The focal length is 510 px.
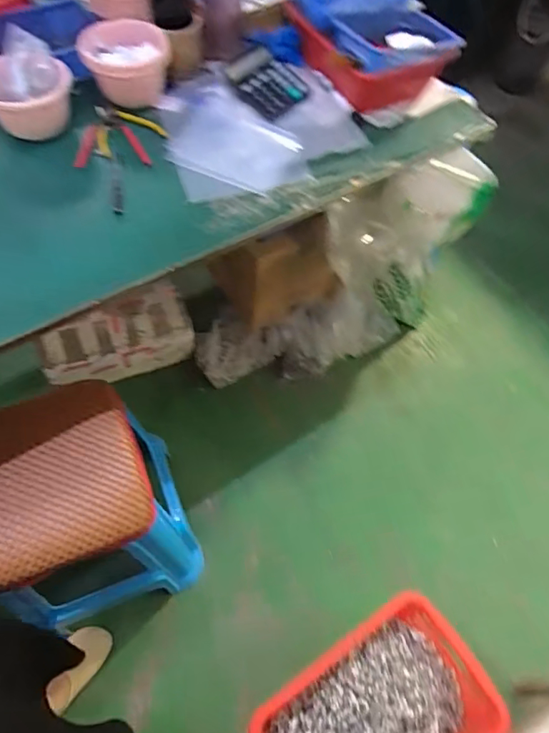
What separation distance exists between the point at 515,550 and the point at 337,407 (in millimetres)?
564

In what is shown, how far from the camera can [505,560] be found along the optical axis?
121.0 cm

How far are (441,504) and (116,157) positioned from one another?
1.089 m

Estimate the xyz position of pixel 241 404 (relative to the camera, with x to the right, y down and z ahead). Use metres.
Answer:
(-0.095, 0.110, 1.450)

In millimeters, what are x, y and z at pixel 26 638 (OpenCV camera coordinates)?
(-351, 384, 713)

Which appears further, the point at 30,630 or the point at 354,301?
the point at 354,301

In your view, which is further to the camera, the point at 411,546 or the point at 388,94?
the point at 411,546

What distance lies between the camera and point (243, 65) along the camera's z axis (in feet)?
2.953

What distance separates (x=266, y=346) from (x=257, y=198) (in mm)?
707

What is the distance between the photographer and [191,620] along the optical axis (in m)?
1.158

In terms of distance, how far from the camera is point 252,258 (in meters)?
1.191

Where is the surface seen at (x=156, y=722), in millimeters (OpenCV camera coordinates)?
(-255, 767, 1089)

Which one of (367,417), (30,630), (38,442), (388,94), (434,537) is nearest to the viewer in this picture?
(30,630)

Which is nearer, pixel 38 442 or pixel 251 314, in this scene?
pixel 38 442

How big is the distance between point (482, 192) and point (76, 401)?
3.085ft

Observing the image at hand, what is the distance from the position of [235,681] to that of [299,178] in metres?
1.059

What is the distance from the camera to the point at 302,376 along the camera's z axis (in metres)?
1.454

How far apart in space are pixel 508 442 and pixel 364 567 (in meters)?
0.497

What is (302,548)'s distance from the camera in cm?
136.8

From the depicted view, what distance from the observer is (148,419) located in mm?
1415

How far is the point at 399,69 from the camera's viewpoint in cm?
87.9

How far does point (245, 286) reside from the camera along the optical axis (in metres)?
1.367

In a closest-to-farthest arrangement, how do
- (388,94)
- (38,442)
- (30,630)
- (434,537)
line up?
(30,630) → (38,442) → (388,94) → (434,537)
